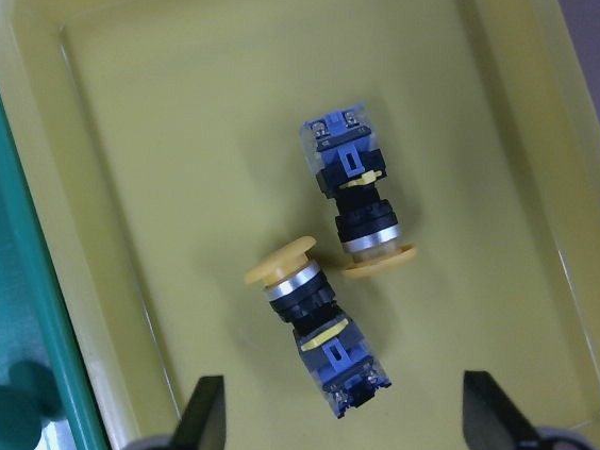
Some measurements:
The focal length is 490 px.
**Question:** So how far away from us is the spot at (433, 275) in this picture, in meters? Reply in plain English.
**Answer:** In this image, the depth of the spot at (433, 275) is roughly 0.259 m.

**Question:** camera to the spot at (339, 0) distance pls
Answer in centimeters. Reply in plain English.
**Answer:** The depth of the spot at (339, 0) is 25.7 cm.

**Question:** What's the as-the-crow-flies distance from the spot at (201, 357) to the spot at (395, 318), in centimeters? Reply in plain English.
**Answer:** The direct distance between the spot at (201, 357) and the spot at (395, 318) works out to 10.1 cm.

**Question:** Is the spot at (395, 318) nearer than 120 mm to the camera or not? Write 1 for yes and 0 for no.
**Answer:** 0

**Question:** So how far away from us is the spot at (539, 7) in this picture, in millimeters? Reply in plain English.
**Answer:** The distance from the camera to the spot at (539, 7) is 235 mm.

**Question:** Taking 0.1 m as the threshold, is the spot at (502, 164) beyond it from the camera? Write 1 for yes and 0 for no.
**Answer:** 1

